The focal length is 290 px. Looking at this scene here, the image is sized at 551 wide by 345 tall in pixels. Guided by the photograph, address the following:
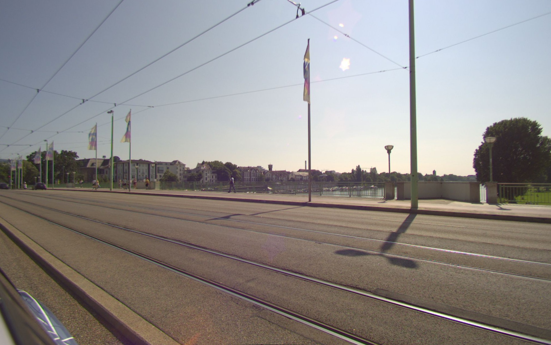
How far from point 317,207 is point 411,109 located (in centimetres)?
675

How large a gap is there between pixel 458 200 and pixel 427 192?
185 centimetres

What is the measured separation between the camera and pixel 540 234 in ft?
24.9

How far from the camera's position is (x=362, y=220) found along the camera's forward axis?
10.2m

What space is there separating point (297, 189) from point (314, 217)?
12.7 m

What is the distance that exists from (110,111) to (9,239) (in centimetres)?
3663

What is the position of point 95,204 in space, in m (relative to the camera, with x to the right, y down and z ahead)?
(-10.33, 1.88, 16.85)

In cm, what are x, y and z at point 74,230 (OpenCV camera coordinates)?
(-548, 158, 797)

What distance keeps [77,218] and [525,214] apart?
1669 centimetres

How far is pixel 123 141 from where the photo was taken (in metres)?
34.8

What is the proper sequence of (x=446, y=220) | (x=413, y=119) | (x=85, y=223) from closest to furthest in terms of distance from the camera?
(x=85, y=223)
(x=446, y=220)
(x=413, y=119)

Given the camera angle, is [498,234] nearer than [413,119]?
Yes

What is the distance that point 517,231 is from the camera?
7.99 meters

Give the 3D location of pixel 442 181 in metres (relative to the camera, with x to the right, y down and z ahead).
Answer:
(10.95, 0.64, 18.35)

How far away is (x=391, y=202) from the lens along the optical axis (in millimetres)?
16039

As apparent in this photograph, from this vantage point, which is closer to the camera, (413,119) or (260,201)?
(413,119)

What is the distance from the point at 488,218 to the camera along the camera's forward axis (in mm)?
11108

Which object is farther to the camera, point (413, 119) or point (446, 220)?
point (413, 119)

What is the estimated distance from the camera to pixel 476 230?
8031 millimetres

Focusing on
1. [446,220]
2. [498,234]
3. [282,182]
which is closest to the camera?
[498,234]

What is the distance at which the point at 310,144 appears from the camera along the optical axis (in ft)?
58.3

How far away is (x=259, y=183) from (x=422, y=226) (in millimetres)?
18877

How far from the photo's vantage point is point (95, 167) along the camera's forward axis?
43.0 metres
